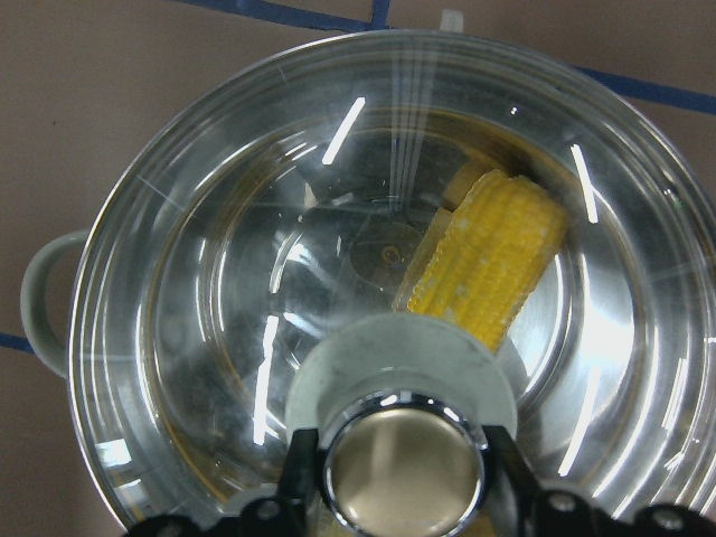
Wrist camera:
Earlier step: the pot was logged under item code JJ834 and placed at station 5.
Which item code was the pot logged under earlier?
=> JJ834
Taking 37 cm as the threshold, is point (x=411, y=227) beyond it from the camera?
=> No
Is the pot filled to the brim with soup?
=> No, the pot is mostly empty.
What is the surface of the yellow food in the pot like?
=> Bumpy rows of kernels
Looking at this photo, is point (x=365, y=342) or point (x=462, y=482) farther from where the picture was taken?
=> Point (x=365, y=342)
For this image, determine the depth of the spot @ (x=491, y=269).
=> Roughly 22.9 cm
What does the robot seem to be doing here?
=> It seems to be handling the clear lid of a cooking pot by its knob.
